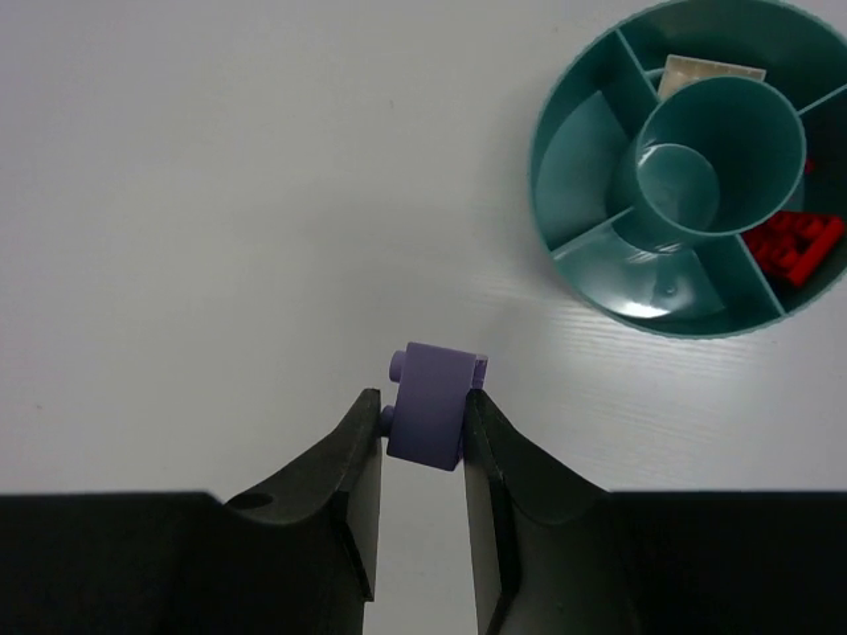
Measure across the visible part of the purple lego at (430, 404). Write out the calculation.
True span ≈ 3.1 cm
Edge pixels: (419, 462), (441, 348)
Span in pixels = √((441 - 419)² + (462 - 348)²) = 116 px
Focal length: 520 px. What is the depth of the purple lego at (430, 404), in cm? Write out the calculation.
Depth = focal length × true span / span in pixels = 520 × 3.1 / 116 = 13.9 cm
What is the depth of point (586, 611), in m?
0.045
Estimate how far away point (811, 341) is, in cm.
30.3
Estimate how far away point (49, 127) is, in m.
0.400
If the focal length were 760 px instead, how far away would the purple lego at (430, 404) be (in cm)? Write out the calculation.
Depth = focal length × true span / span in pixels = 760 × 3.1 / 116 = 20.3 cm
